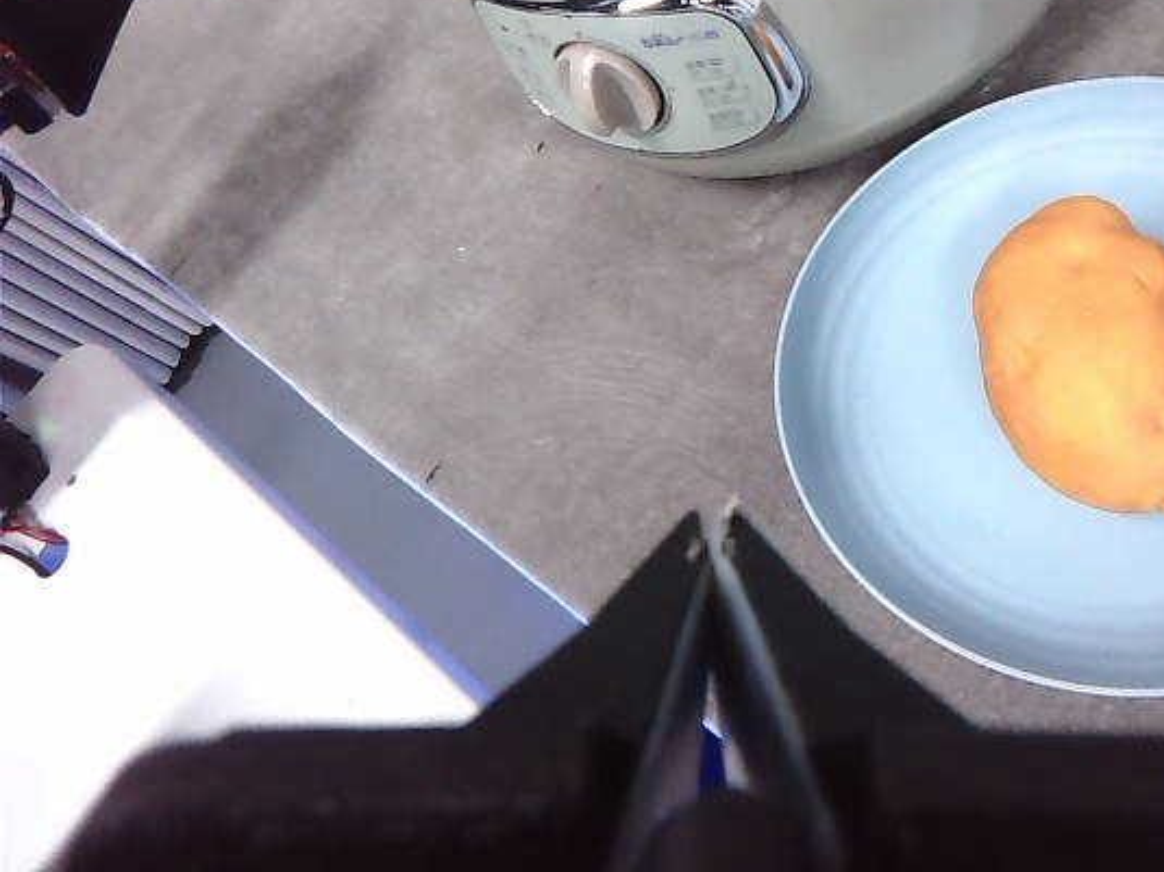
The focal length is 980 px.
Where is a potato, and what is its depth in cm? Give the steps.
Location: (1104, 392)
Endpoints: (1057, 203), (1134, 511)
Size in the image = sqrt((1134 - 1057)^2 + (511 - 203)^2) = 317 px
True size: about 9.0 cm
Distance = focal length * true size / size in the image = 980 * 9.0 / 317 = 27.8 cm
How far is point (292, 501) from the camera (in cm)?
43.0
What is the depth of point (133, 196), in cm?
55.5
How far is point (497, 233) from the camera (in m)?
0.442
